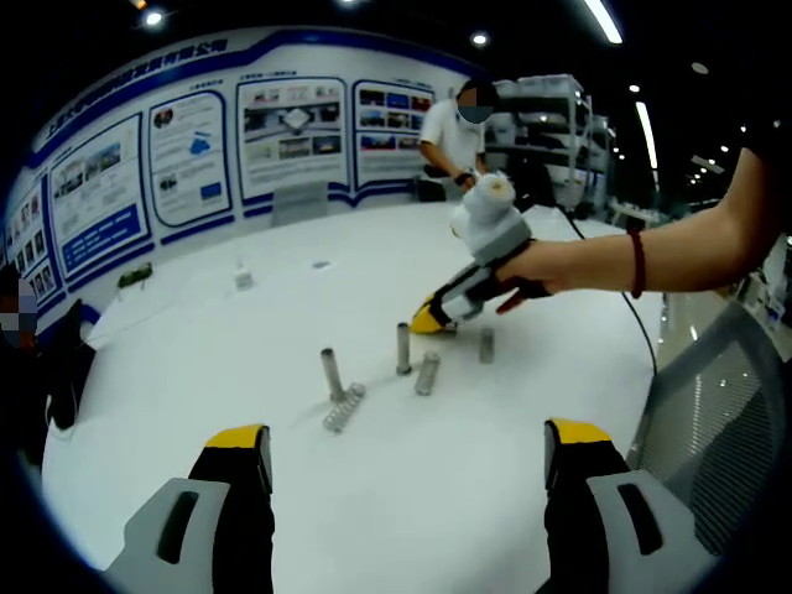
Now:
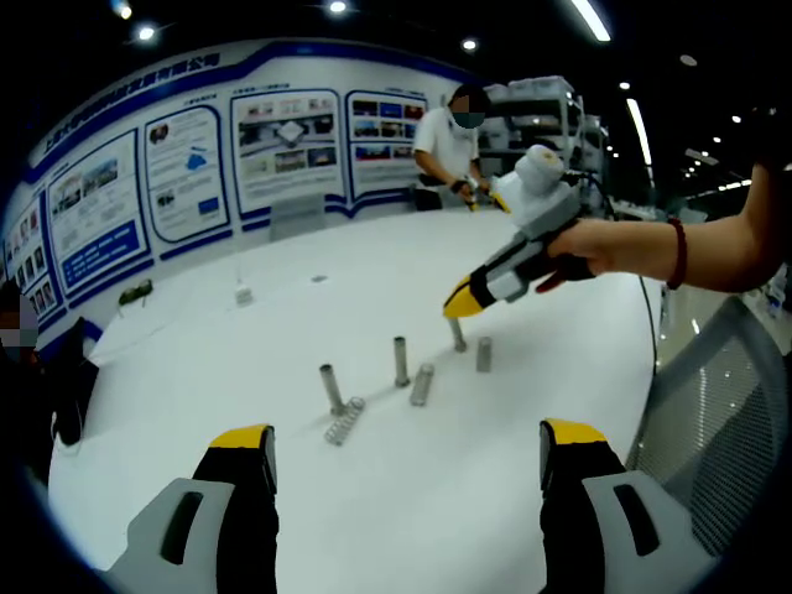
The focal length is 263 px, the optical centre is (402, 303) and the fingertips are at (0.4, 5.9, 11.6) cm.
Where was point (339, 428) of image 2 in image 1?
[338, 414]
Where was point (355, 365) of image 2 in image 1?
[357, 349]
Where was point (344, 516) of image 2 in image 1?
[343, 507]
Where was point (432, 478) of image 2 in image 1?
[433, 469]
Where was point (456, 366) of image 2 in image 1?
[459, 356]
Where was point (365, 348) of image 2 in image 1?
[368, 333]
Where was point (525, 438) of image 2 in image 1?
[526, 433]
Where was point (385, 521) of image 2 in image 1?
[384, 513]
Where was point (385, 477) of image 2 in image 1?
[385, 466]
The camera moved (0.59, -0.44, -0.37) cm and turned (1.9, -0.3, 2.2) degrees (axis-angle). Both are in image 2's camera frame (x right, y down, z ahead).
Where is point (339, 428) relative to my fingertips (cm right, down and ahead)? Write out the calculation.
Same point in image 1: (338, 414)
Lens distortion: small
Corrected for the turn = (338, 414) rotated by (-1.9, 0.3, -2.2) degrees = (343, 427)
Shift in x = 343 - 339 = 4 px, too small to triangulate
Estimated depth ~ 21.6 cm
Right of the camera ~ -5.7 cm
Down from the camera ~ 11.4 cm
Offset = (right, down, depth) - fingertips = (-5.7, 11.4, 21.6) - (0.4, 5.9, 11.6) = (-6.1, 5.5, 10.0) cm
Between the fingers? no
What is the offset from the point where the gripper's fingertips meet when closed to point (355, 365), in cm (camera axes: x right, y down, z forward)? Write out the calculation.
Same point in image 1: (357, 349)
Lens distortion: small
Corrected for the turn = (357, 349) rotated by (-1.9, 0.3, -2.2) degrees = (360, 360)
Shift in x = 360 - 355 = 5 px, too small to triangulate
Estimated depth ~ 30.2 cm
Right of the camera ~ -5.5 cm
Down from the camera ~ 7.4 cm
Offset = (right, down, depth) - fingertips = (-5.5, 7.4, 30.2) - (0.4, 5.9, 11.6) = (-5.9, 1.5, 18.6) cm
Between the fingers? no
